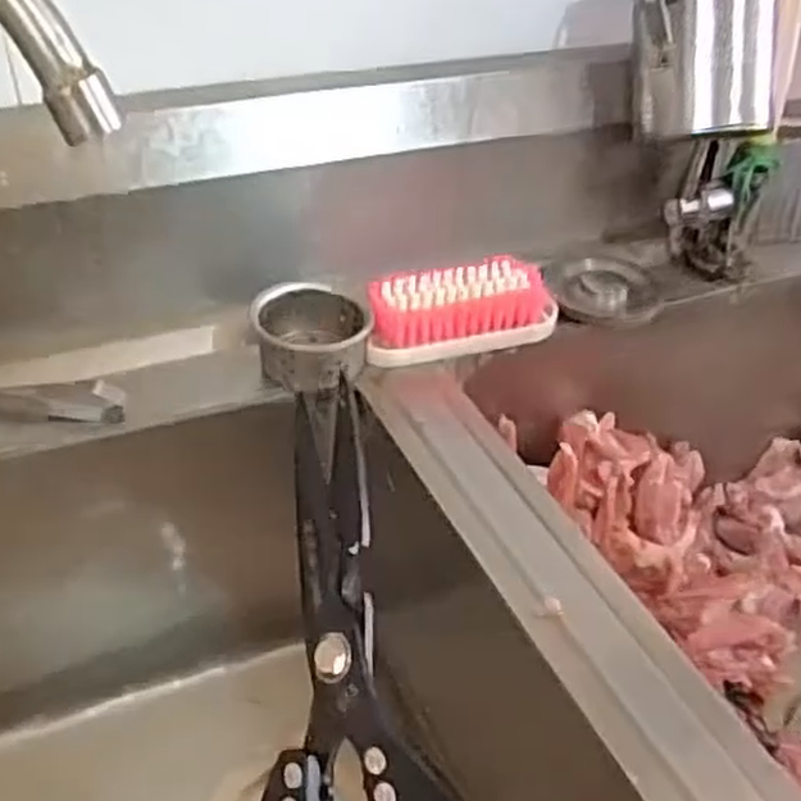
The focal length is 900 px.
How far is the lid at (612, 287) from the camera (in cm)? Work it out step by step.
Edge pixels: (551, 289), (661, 290)
Physical span across the line of sight: about 8.0 cm
Span in pixels = sqrt((661 - 551)^2 + (290 - 289)^2) = 110 px
Distance from the camera = focal length * physical span / span in pixels = 900 * 8.0 / 110 = 65.5 cm
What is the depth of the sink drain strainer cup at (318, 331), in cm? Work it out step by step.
Edge pixels: (251, 326), (371, 326)
Physical span across the line of sight: about 7.6 cm
Span in pixels = 371 - 251 = 120 px
Distance from the camera = focal length * physical span / span in pixels = 900 * 7.6 / 120 = 57.0 cm
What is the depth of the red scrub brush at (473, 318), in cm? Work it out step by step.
Edge pixels: (369, 338), (557, 306)
Physical span across the line of sight: about 12.8 cm
Span in pixels = sqrt((557 - 369)^2 + (338 - 306)^2) = 191 px
Distance from the camera = focal length * physical span / span in pixels = 900 * 12.8 / 191 = 60.3 cm
